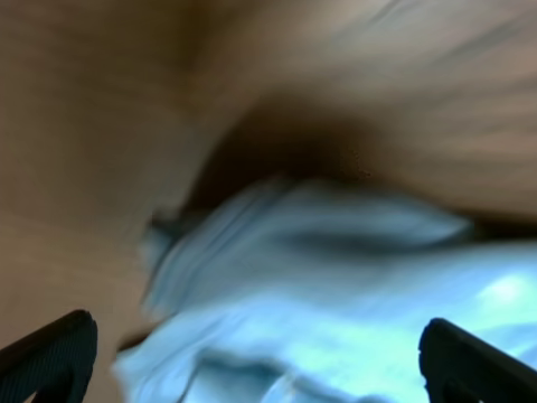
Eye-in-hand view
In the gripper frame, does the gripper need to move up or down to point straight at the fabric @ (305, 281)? Go down.
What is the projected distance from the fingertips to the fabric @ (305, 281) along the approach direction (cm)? About 6.0 cm along the axis.
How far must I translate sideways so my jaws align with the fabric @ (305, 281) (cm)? Roughly 2.1 cm right.
